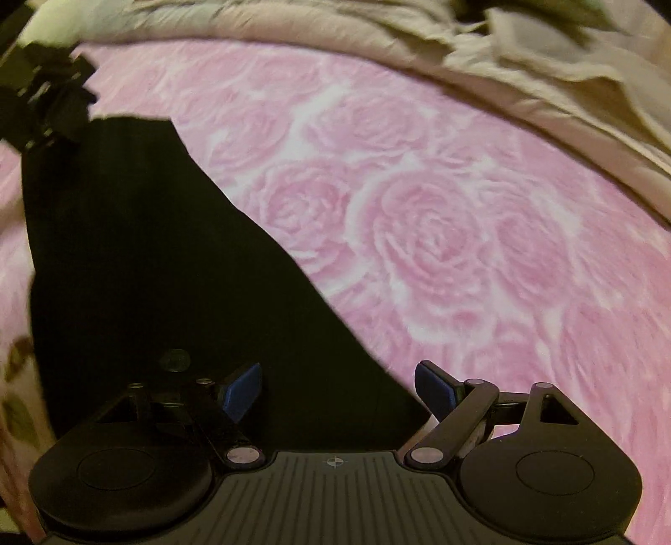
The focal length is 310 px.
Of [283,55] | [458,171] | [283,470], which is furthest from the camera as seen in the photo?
[283,55]

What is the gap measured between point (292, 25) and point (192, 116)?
22.3cm

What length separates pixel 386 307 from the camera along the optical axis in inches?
6.89

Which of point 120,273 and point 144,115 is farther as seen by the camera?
point 144,115

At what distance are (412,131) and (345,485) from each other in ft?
0.83

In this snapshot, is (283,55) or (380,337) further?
(283,55)

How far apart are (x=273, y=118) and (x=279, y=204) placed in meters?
0.09

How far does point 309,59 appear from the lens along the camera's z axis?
0.27m

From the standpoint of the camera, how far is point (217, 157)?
21.3 cm

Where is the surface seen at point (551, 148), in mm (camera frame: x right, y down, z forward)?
(242, -149, 233)

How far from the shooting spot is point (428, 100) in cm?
24.5

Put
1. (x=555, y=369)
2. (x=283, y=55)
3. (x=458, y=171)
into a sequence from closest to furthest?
(x=555, y=369) → (x=458, y=171) → (x=283, y=55)

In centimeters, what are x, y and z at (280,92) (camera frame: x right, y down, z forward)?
(-4.0, -18.5, 24.3)

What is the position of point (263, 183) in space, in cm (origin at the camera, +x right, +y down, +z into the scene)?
(-4.2, -7.4, 20.4)

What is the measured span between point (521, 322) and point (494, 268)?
4.0 centimetres

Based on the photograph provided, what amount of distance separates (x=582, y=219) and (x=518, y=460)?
26.3 centimetres

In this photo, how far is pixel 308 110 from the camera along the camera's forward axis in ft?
0.76

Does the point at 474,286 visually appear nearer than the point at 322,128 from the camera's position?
Yes

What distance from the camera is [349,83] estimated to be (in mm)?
251

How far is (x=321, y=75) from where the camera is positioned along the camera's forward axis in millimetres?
256

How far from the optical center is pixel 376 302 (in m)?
0.18

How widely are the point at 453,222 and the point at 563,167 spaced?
17.9 centimetres

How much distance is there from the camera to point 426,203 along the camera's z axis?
198mm
